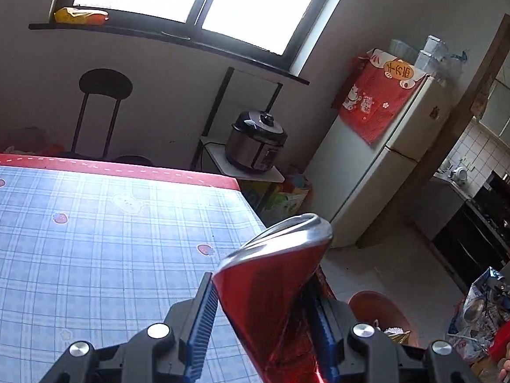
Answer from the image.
How much is the width of the pressure cooker? Round it. 26 centimeters.
What's the distance from my viewpoint to the fridge? Round it. 160 centimeters.
Distance of the crushed red can at (258, 282) relative to the pressure cooker at (256, 141)? Round it. 122 centimeters.
How much distance separates the camera from the pressure cooker? Round it. 125 centimeters.
